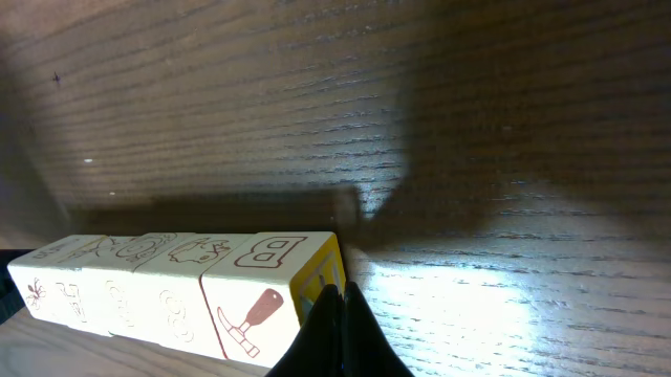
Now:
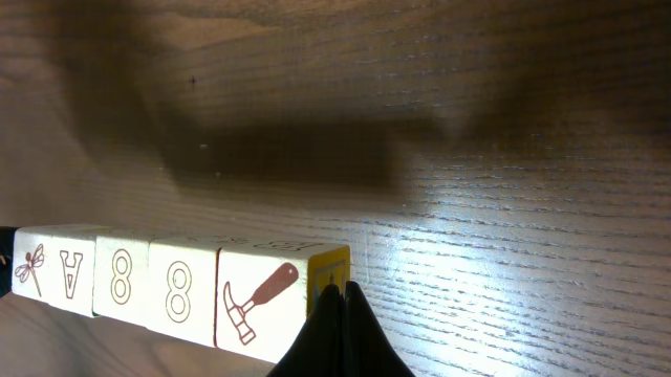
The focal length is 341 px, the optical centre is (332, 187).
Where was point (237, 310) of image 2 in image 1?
moved
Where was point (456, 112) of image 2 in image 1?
[380, 89]
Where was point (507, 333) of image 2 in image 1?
[477, 366]
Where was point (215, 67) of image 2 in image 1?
[78, 58]
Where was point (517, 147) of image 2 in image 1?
[465, 130]
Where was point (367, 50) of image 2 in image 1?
[255, 14]
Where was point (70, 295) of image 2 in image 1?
moved
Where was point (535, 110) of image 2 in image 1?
[484, 76]
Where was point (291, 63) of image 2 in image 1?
[166, 42]
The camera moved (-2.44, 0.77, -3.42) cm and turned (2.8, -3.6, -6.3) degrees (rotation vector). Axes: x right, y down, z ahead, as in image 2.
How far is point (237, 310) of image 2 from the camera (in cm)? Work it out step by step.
Match in image 1: it moved, so can't triangulate
Depth by eye ≈ 10.0 cm
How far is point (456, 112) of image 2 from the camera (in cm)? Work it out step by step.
Match in image 1: (380, 89)
Lens distortion: small
Corrected for the turn = (380, 89) rotated by (-2.8, 3.6, 6.3) degrees = (411, 113)
Disparity in x = 411 − 456 = -45 px
Pixels from centre = 411 − 332 = 79 px
Depth = (focal length × move right − pixels from centre × move ahead) ÷ disparity = (341 × (-2.44) − 79 × (-3.42)) ÷ (-45) = (-832.04 − (-270.18)) ÷ (-45) = -561.86 ÷ (-45) = 12.5 cm
